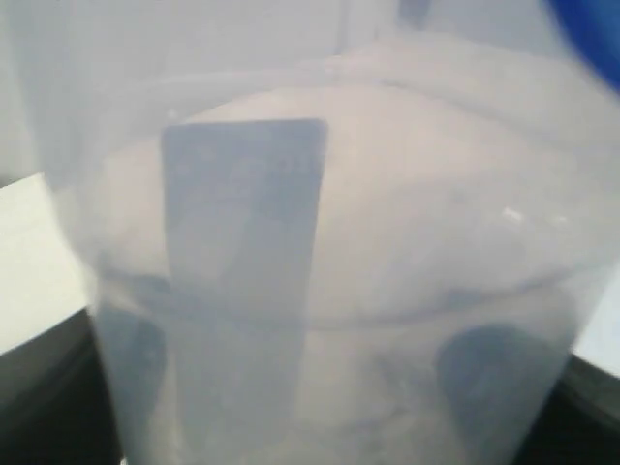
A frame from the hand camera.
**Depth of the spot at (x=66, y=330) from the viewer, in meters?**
It's roughly 0.082 meters from the lens.

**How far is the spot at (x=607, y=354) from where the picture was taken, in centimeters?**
It's 22.7 centimeters away.

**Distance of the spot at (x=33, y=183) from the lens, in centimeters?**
Looks like 31.5 centimeters.

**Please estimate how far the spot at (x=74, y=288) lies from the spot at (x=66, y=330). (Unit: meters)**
approx 0.173 meters

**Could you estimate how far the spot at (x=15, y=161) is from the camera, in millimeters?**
Roughly 314 millimeters from the viewpoint.

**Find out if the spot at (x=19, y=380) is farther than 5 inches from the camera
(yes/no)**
No

